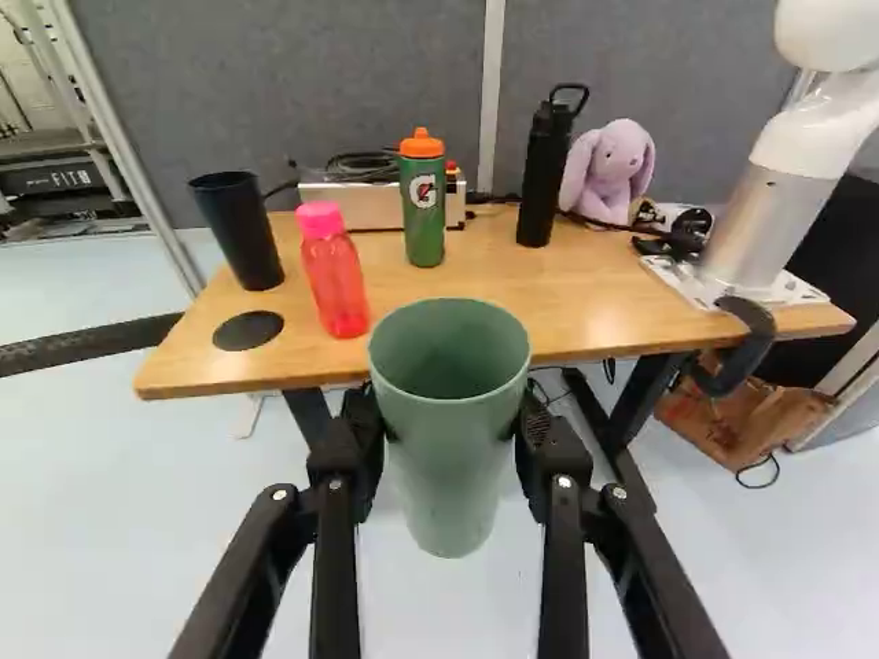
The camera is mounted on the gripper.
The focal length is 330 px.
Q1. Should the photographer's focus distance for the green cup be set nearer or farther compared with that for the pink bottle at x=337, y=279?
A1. Nearer.

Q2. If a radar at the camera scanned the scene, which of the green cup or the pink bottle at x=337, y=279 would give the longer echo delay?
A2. The pink bottle.

